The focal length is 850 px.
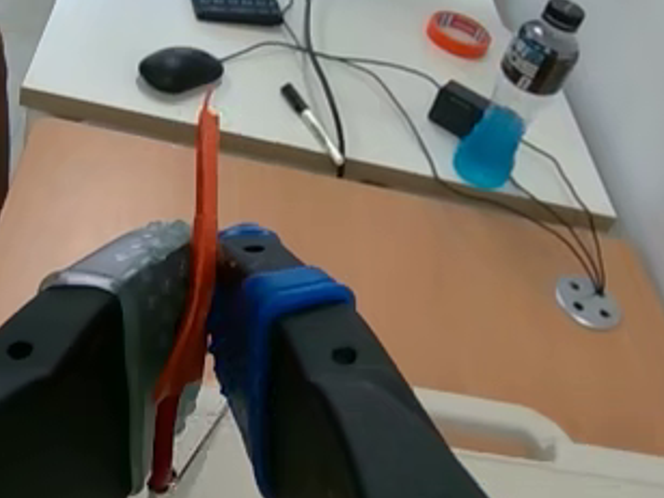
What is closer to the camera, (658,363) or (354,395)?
(354,395)

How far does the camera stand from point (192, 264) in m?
0.123

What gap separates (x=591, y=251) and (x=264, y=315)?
2.957 ft

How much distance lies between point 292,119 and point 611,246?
38.7 cm

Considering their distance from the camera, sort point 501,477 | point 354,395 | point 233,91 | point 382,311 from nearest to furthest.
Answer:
point 354,395, point 501,477, point 382,311, point 233,91

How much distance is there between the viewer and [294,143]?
90.7cm

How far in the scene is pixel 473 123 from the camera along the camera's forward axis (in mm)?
987

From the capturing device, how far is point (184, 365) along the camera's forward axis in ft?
0.391

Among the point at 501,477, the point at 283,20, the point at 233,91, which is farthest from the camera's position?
the point at 283,20

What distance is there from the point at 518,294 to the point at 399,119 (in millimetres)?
262

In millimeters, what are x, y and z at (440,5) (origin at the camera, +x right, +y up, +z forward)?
(159, 358, 1243)

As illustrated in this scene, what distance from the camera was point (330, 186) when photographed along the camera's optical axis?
89.7cm

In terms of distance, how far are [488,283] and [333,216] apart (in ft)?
0.559

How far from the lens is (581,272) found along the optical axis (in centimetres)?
91.8

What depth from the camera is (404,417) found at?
81 millimetres

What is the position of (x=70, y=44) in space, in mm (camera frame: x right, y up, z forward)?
(-289, 226, 913)

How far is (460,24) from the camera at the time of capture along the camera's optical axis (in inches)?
47.33

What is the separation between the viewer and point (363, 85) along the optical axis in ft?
3.375

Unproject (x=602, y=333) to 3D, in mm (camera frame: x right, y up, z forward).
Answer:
(272, -85, 865)

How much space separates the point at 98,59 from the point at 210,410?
616 millimetres

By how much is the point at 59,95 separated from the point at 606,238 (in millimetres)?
623

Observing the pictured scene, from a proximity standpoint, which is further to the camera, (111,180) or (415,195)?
(415,195)

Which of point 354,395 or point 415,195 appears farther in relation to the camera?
point 415,195
